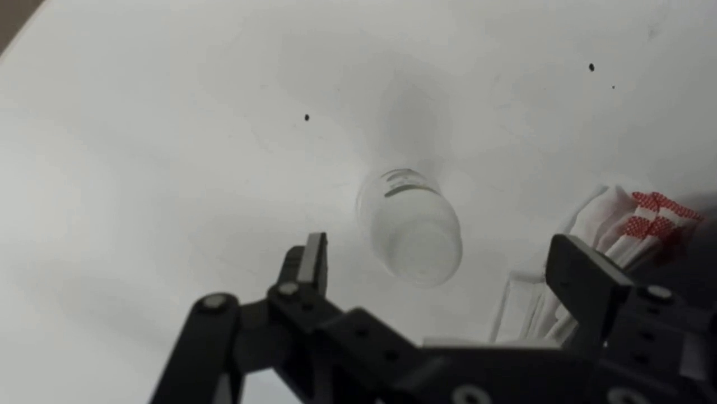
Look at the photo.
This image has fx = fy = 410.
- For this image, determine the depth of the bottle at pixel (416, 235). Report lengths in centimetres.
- ~14.1cm
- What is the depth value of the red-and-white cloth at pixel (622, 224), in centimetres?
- ~20.1cm
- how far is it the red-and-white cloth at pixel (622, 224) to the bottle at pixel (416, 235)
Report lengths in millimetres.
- ~124mm
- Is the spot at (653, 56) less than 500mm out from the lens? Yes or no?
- yes
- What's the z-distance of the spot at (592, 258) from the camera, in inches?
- ~5.4in
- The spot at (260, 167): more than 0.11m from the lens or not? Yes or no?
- yes
